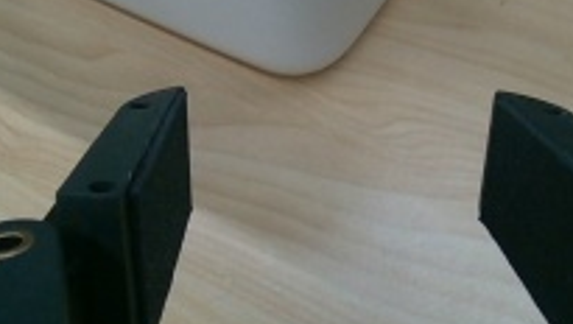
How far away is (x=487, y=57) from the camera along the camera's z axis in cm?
29.8

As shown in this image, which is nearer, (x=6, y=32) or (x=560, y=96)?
(x=560, y=96)

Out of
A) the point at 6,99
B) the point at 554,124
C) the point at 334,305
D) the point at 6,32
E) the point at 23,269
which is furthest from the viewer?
the point at 6,32

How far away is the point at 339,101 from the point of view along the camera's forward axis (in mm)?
291

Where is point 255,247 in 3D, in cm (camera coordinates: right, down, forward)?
(-1.3, 3.5, 25.7)

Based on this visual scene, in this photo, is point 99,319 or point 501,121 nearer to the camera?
point 99,319

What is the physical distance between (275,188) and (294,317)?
0.06 metres

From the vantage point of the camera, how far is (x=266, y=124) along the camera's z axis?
0.29 m

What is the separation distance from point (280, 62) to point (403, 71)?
0.204 feet

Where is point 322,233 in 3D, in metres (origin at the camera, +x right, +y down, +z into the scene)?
(0.015, 0.029, 0.258)

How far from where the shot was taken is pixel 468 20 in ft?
1.02

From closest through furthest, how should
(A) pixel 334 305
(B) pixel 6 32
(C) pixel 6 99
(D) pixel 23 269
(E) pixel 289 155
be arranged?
(D) pixel 23 269, (A) pixel 334 305, (E) pixel 289 155, (C) pixel 6 99, (B) pixel 6 32

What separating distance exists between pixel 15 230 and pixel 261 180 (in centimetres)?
20.2

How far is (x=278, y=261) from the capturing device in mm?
253

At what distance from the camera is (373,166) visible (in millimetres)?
272

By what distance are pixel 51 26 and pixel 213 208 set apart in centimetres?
15.1

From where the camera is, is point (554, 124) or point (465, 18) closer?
point (554, 124)

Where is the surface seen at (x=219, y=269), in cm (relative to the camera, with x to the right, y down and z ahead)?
(-2.7, 4.4, 25.3)

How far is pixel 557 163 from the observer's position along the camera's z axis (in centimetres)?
8.4

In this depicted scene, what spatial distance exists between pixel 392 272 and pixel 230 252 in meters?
0.07

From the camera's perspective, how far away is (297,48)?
27.3 cm

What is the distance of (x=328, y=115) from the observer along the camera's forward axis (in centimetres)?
28.8

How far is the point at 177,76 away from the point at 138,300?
0.785ft
